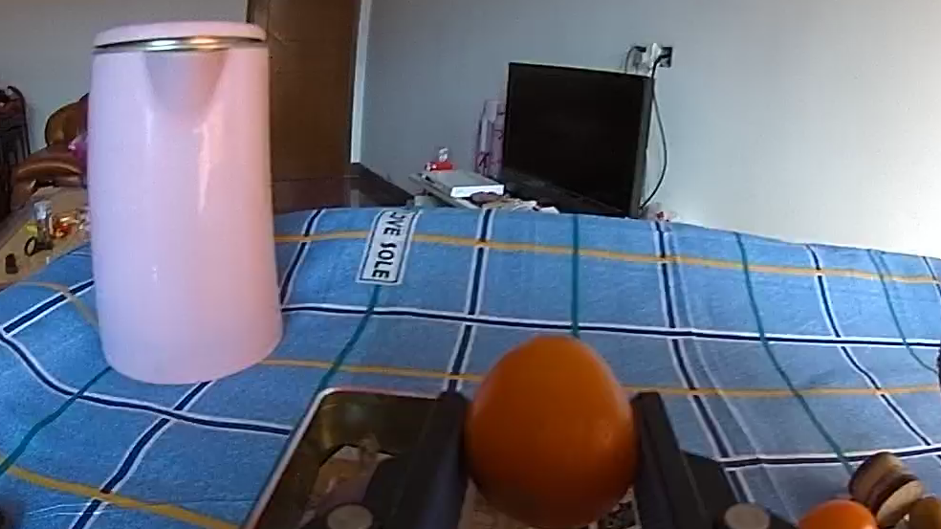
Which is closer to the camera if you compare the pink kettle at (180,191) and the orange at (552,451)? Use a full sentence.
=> Between the pink kettle at (180,191) and the orange at (552,451), the one that comes first in depth is the orange.
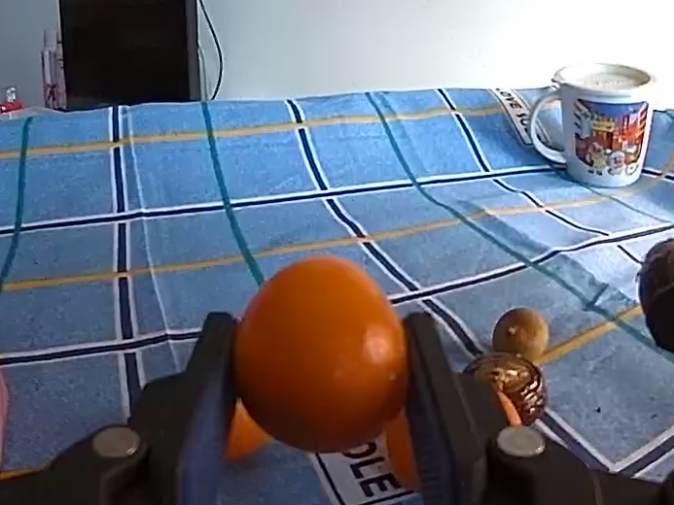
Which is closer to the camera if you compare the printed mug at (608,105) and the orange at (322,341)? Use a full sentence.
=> Between the printed mug at (608,105) and the orange at (322,341), the one that comes first in depth is the orange.
